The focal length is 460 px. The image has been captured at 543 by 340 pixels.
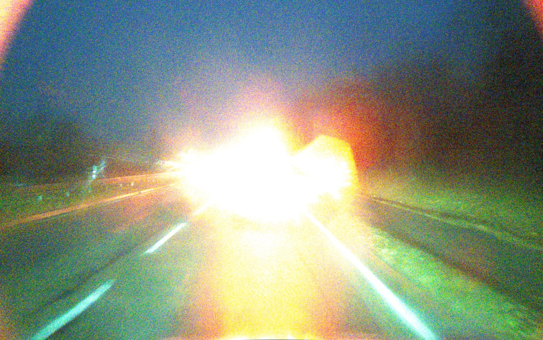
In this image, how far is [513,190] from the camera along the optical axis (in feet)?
46.6

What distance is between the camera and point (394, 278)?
650cm

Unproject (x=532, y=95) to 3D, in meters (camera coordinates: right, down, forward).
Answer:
(8.48, -2.25, 15.07)

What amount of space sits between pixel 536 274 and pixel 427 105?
60.1 feet

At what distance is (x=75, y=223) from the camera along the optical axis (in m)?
11.3

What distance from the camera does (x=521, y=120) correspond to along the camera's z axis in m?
15.1

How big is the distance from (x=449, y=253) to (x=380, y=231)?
2203 mm

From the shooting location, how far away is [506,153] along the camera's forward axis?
55.1 feet

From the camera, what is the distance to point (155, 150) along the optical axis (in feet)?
153

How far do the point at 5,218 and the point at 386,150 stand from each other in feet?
82.3

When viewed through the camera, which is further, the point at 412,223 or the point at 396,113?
the point at 396,113

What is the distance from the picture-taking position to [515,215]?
12.3 m

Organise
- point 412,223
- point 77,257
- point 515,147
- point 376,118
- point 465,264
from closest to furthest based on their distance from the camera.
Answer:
point 465,264
point 77,257
point 412,223
point 515,147
point 376,118

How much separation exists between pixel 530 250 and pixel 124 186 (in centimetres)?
1952

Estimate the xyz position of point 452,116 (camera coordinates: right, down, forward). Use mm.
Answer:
(9276, -2553, 23921)

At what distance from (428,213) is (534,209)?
11.4ft

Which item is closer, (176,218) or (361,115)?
(176,218)

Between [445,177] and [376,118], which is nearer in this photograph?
[445,177]

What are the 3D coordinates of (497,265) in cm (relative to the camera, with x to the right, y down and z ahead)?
(331, 140, 683)

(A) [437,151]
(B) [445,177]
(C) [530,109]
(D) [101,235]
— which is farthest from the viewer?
(A) [437,151]

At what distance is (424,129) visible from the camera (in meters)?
22.9

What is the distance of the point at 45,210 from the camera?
40.8 ft

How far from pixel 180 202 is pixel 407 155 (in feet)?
41.1
